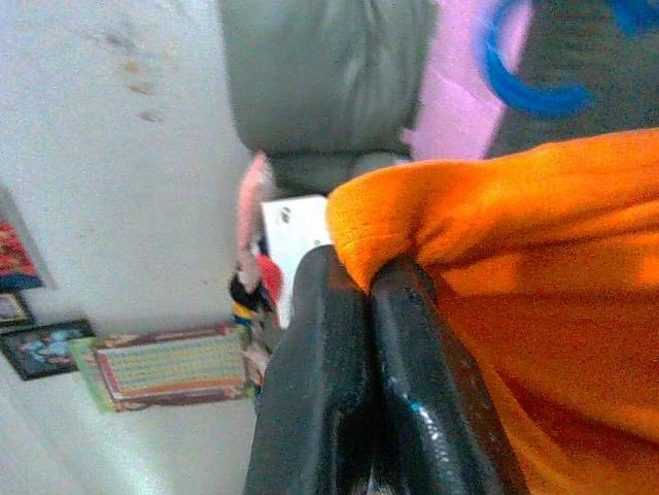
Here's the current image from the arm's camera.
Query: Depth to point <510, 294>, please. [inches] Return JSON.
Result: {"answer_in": 4.1}
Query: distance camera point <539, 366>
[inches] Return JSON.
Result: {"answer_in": 4.1}
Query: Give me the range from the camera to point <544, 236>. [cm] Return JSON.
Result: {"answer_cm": 9.5}
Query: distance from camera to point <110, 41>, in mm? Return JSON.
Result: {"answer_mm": 1056}
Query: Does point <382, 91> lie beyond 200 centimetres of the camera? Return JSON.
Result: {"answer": false}
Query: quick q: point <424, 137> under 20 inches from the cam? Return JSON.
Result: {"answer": false}
